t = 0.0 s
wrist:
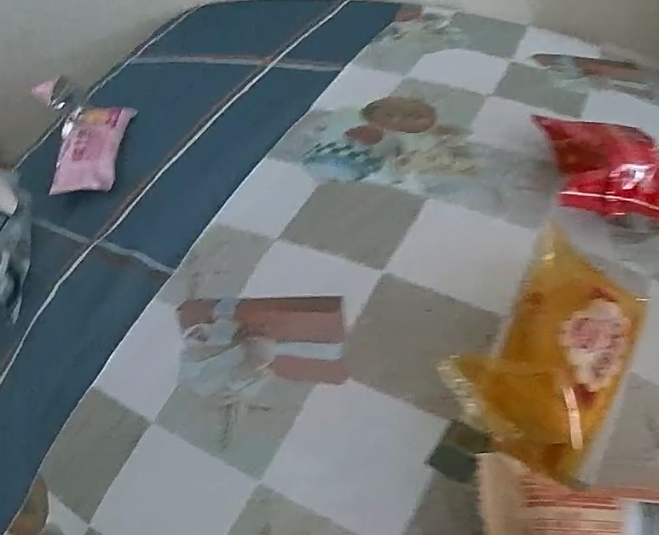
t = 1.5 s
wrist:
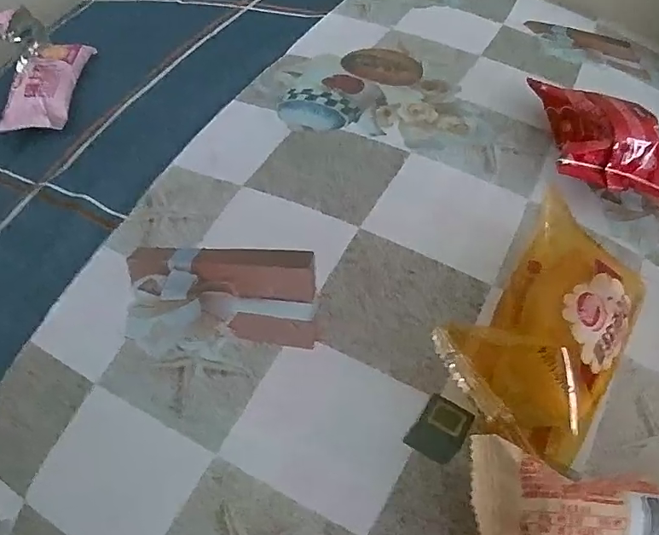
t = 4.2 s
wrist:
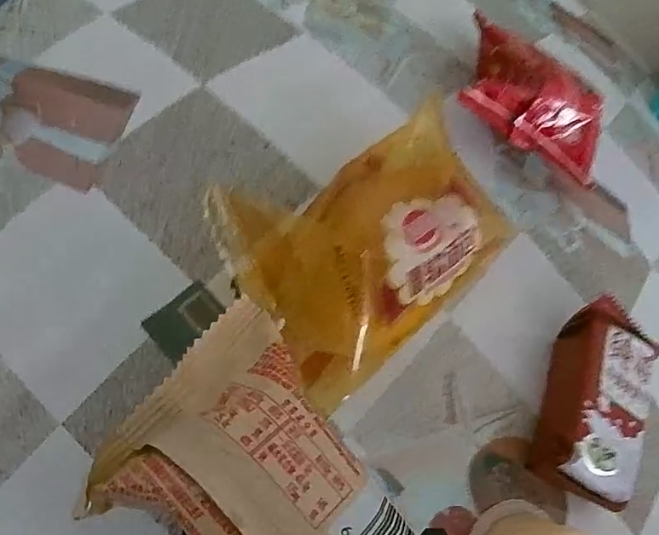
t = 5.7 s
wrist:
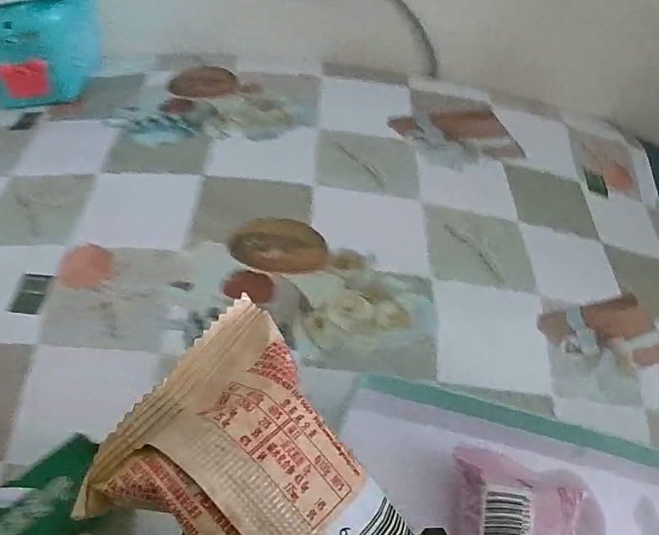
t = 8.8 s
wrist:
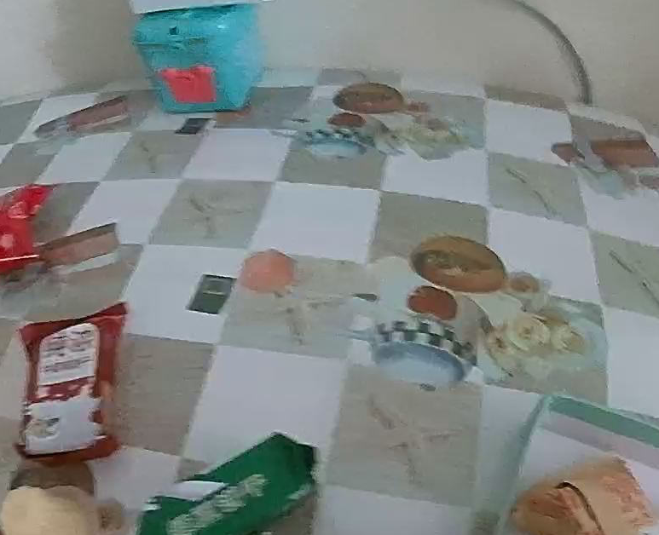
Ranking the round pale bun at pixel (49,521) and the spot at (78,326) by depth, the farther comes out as the spot at (78,326).
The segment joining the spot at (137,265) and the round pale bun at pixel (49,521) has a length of 16.1 centimetres.
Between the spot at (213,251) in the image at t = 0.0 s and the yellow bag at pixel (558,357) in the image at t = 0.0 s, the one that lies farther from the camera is the spot at (213,251) in the image at t = 0.0 s.
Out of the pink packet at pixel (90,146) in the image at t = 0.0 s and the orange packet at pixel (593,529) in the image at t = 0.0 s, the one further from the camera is the pink packet.
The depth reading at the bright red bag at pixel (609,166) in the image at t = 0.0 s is 24.6 centimetres.
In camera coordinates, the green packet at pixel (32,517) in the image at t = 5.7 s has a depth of 14.4 centimetres.
